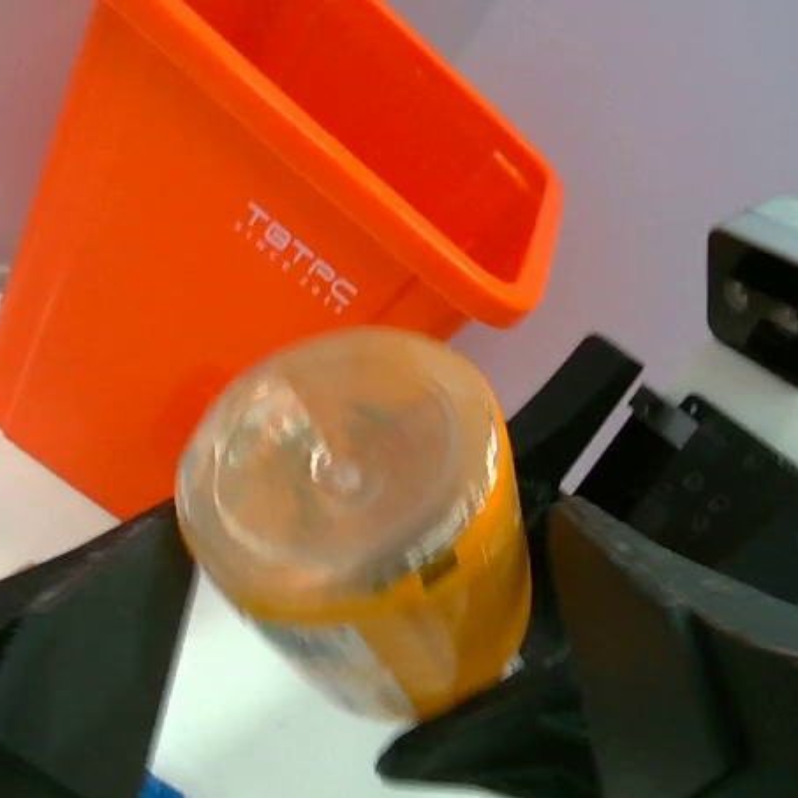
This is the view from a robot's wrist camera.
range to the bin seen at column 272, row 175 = 35.6 cm
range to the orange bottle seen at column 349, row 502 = 12.6 cm
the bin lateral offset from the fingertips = left: 5.9 cm
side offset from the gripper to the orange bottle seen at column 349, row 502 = left: 0.3 cm
